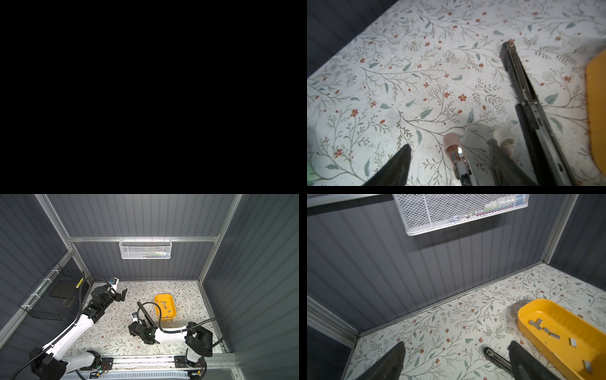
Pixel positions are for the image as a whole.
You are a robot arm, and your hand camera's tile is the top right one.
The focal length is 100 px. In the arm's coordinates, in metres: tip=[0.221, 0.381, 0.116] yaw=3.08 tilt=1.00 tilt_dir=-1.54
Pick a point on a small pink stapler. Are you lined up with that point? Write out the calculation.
Small pink stapler: pixel (453, 149)
Going straight down, the gripper lands at: (454, 151)
Error right in the image ≈ -0.001 m
Error up in the image ≈ 0.003 m
Image right, in the arm's axes = (cos(yaw), sin(yaw)) = (cos(3.08), sin(3.08)) = (-0.998, 0.062)
Image up, in the arm's axes = (-sin(yaw), cos(yaw)) = (-0.062, -0.998)
Move = error right × image right + error up × image up = -0.001 × (-0.998, 0.062) + 0.003 × (-0.062, -0.998) = (0.001, -0.003) m
Goal = tip + move = (0.221, 0.381) + (0.001, -0.003) = (0.222, 0.378) m
Length of the move = √(0.001² + (-0.003)²) = 0.003 m
Lined up (within 0.02 m)? 0.003 < 0.02, so yes
